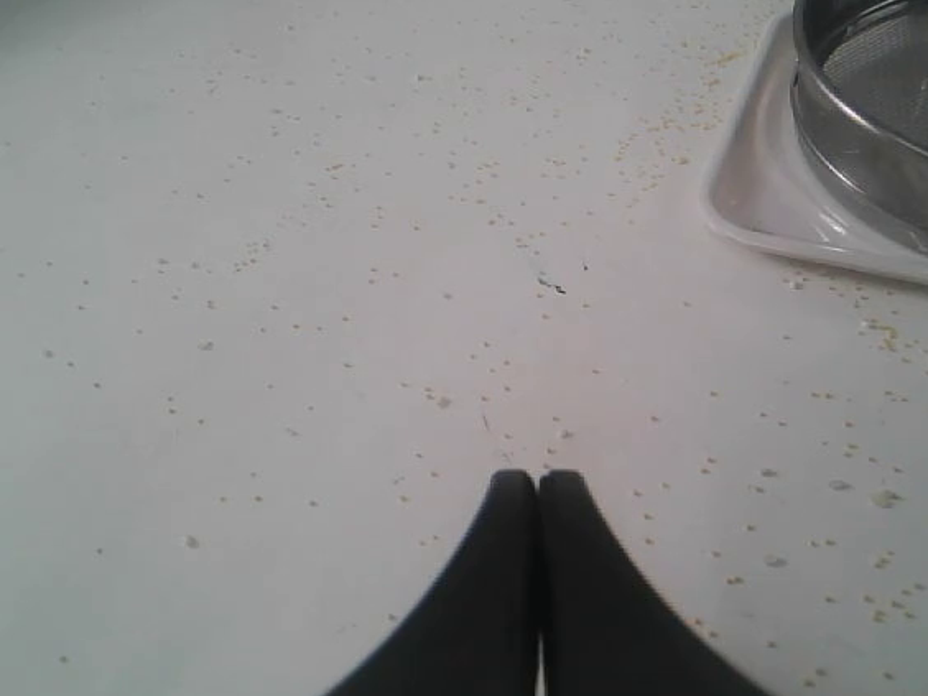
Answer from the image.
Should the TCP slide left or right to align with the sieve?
Right, no doubt.
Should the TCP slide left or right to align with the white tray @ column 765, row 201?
Right, no doubt.
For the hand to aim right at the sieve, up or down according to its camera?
The answer is up.
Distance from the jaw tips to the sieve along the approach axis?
27.3 centimetres along the approach axis.
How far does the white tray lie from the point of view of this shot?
It's 34.3 centimetres away.
